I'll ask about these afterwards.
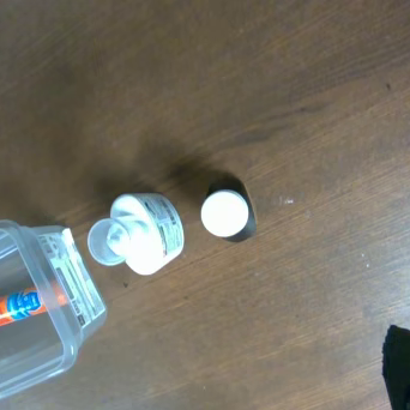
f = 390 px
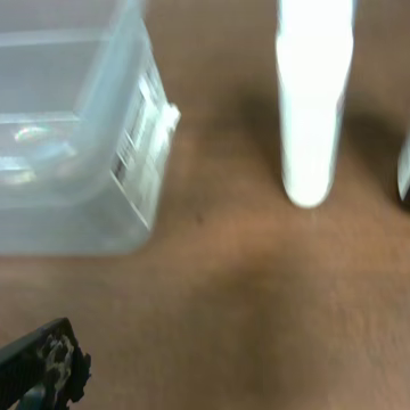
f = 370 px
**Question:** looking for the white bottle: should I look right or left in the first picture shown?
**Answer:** left

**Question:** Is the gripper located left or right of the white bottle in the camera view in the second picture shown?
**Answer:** left

